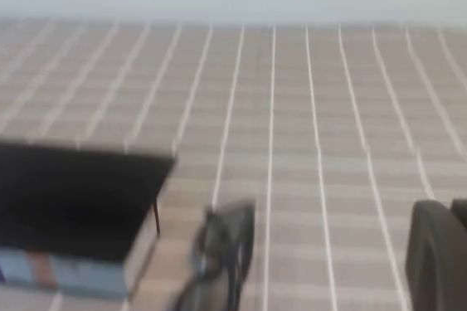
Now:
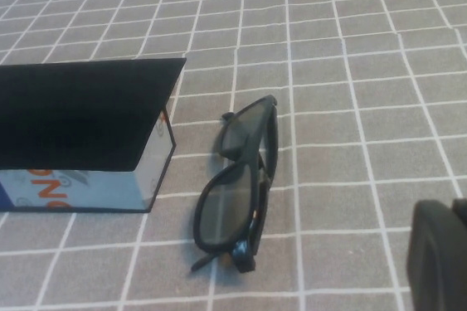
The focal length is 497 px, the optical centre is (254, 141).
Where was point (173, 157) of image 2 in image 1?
[157, 243]
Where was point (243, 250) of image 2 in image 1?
out of view
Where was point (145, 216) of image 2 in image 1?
[127, 299]
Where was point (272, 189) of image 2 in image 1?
[244, 289]
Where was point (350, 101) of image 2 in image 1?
[320, 211]
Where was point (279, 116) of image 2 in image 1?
[256, 215]
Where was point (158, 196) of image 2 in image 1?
[140, 281]
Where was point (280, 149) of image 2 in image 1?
[255, 249]
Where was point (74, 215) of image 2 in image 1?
[60, 293]
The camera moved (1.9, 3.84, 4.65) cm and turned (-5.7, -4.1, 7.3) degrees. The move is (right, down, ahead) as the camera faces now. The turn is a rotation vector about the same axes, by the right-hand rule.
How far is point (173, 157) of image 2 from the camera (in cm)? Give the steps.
Match in image 1: (157, 243)
Lens distortion: small
With the camera's turn undone = (157, 243) rotated by (5.7, 4.1, -7.3) degrees = (205, 201)
Parallax in y = 201 - 157 = 44 px
Pixels from centre = 201 - 141 = 60 px
Depth = (focal length * move down - pixels from centre * move ahead) / parallax = (497 * 3.84 - 60 * 4.65) / 44 = (1908.48 - 279) / 44 = 1629.48 / 44 = 37.0 cm
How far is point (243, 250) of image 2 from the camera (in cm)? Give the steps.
Match in image 1: out of view, so can't triangulate
Depth ~ 27.3 cm
